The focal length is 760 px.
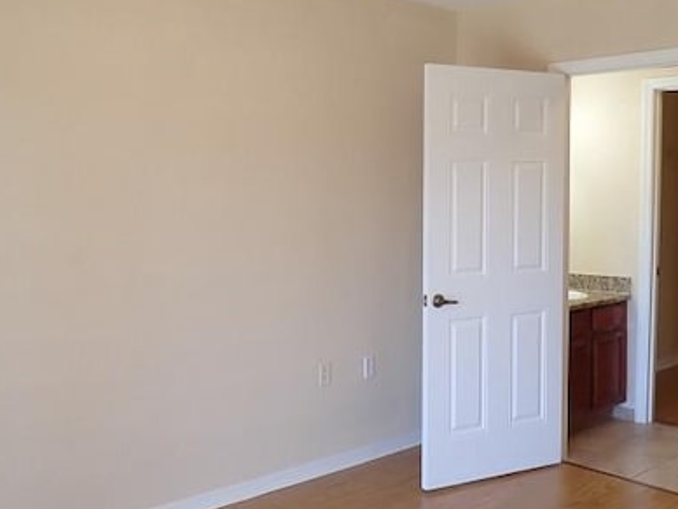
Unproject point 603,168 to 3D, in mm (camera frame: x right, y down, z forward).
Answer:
(1719, -563, 5053)

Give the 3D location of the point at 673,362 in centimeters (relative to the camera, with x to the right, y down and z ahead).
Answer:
(271, 87, 643)

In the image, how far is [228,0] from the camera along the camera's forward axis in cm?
339

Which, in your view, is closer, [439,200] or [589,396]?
[439,200]

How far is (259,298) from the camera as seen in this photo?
3.62 m

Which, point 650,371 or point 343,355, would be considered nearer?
point 343,355

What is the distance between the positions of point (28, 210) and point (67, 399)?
76cm

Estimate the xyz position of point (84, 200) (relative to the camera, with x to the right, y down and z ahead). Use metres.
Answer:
(-1.01, -0.22, 2.99)

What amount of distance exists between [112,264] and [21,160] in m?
0.56

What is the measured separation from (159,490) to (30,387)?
0.78m

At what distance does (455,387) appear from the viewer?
3836 mm

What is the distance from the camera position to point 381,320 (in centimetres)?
420

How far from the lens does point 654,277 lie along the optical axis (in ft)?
16.0

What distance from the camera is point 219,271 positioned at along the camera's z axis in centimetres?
345

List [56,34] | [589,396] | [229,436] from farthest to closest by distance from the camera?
[589,396] > [229,436] > [56,34]

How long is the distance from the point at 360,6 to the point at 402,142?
2.53 ft

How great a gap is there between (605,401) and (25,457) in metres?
3.41

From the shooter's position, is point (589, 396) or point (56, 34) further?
point (589, 396)

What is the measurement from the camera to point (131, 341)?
10.4ft

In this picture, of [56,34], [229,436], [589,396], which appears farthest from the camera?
[589,396]

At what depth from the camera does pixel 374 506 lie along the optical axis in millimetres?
3603

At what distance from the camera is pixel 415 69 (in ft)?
14.0

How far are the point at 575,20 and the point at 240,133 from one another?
189cm
